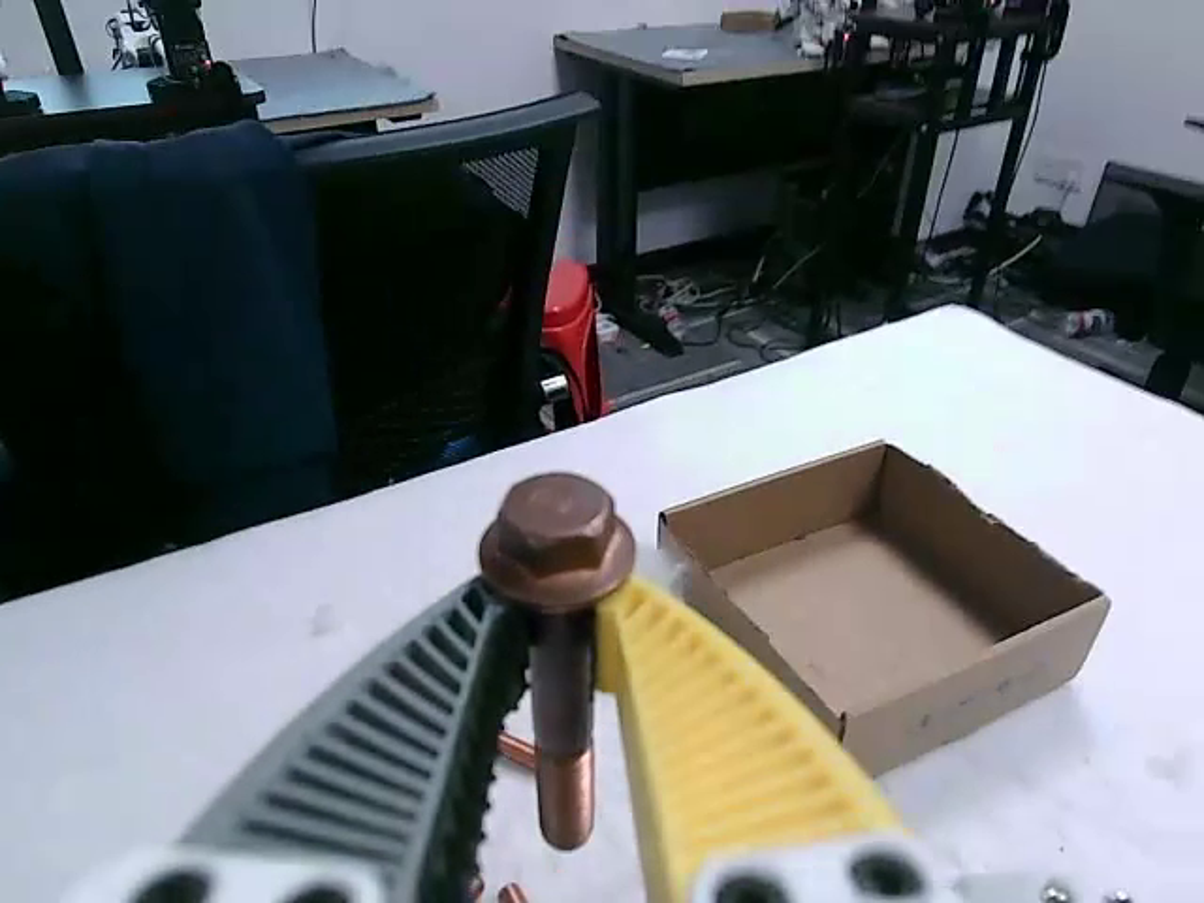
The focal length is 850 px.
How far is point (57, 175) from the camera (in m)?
0.453
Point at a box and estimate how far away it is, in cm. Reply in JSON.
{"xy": [979, 661], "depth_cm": 34.8}
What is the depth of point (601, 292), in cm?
233.6
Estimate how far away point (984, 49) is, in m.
1.954
